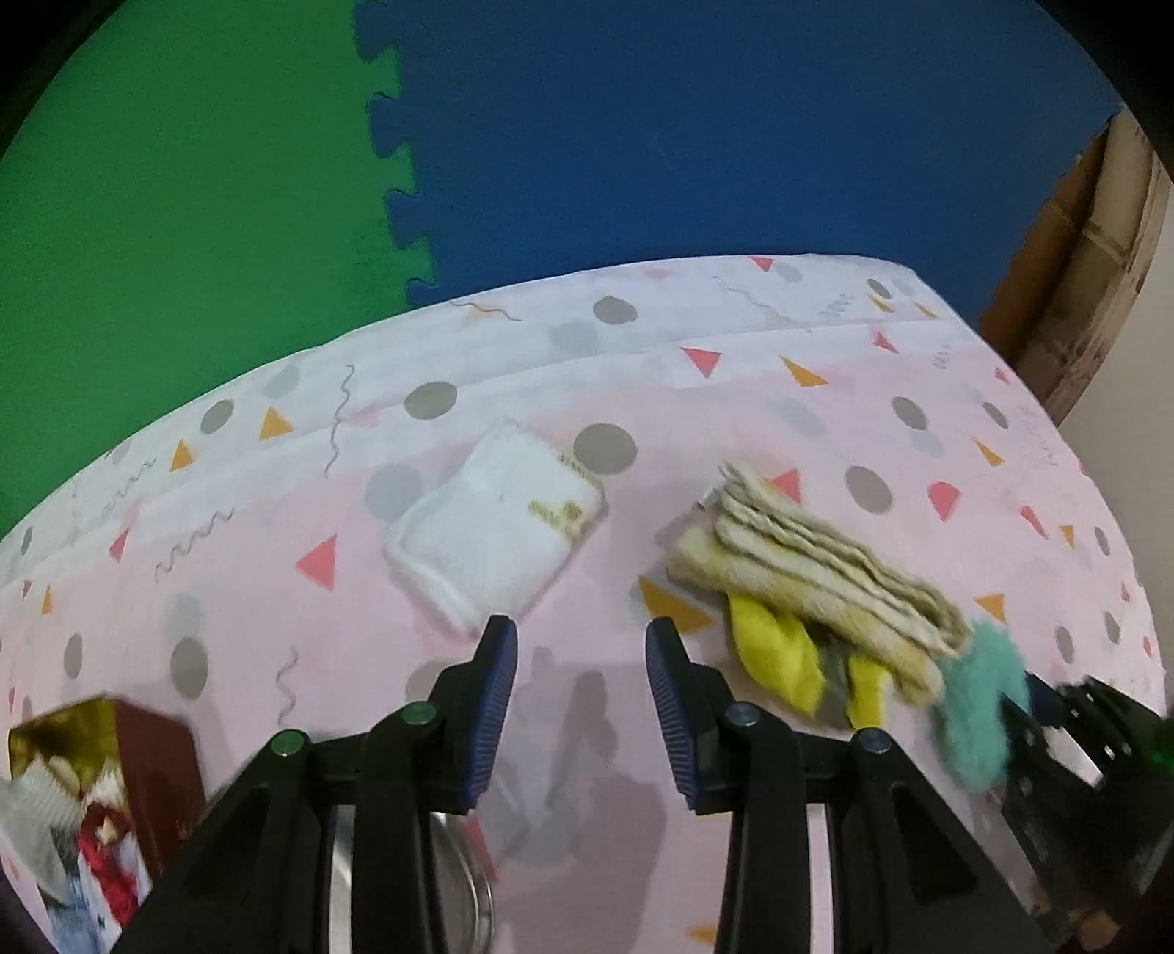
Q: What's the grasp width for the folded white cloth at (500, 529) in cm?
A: around 8.3 centimeters
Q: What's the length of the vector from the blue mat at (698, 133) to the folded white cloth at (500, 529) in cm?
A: around 32.7 centimeters
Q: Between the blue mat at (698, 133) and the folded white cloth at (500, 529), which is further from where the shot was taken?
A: the blue mat
